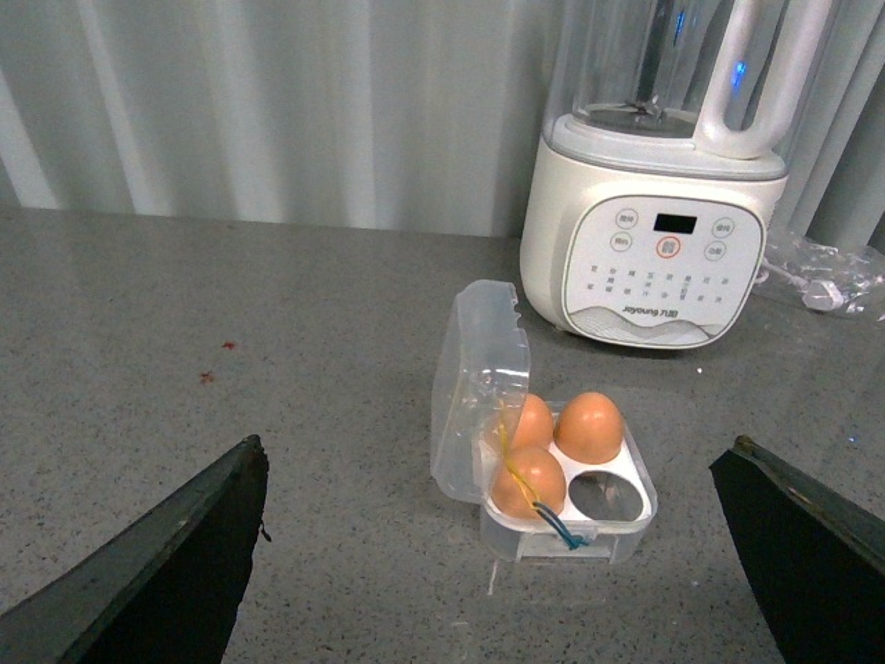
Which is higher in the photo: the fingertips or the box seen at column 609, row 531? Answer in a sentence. The fingertips are higher in the photo.
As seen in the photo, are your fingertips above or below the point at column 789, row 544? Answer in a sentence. The fingertips appear above the point at column 789, row 544 in the photo.
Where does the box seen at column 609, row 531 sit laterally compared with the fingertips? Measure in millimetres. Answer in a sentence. Lining my fingers up with the box seen at column 609, row 531 takes a sideways move of 83 millimetres to the right.
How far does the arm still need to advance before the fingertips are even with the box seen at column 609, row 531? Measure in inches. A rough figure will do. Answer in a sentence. In the pointing direction, the distance still to close between the jaws and the box seen at column 609, row 531 is 5 inches.
